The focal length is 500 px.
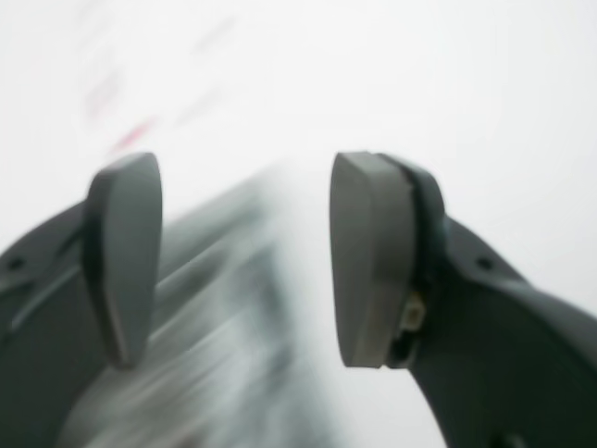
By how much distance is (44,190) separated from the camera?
30.5 cm

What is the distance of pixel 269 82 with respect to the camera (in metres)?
0.262

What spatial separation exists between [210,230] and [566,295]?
161mm

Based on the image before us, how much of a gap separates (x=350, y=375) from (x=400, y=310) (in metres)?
0.141

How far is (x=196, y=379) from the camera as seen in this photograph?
0.247 metres

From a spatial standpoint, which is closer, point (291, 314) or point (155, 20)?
point (291, 314)

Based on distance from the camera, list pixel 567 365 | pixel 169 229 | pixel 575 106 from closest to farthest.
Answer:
pixel 567 365 → pixel 575 106 → pixel 169 229

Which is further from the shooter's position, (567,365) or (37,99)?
(37,99)

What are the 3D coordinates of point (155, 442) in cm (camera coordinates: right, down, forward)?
(-7.2, 11.0, 24.8)

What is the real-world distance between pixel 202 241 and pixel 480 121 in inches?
5.67

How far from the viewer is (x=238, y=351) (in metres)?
0.242

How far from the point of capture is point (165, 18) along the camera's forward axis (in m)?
0.295

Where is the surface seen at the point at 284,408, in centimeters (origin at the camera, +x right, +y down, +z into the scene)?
(-0.7, 8.3, 22.9)

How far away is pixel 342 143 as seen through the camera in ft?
0.795

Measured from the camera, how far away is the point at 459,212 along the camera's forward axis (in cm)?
21.9

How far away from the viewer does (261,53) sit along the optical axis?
0.267 metres

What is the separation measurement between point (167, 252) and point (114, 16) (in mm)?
162

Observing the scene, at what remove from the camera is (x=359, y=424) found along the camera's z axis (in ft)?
0.708

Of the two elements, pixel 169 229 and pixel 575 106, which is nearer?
pixel 575 106

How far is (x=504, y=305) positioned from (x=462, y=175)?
0.156 metres

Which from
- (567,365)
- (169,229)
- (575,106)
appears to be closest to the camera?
(567,365)

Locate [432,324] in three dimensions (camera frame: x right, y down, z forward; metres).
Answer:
(0.023, 0.018, 0.091)

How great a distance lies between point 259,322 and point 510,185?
126mm
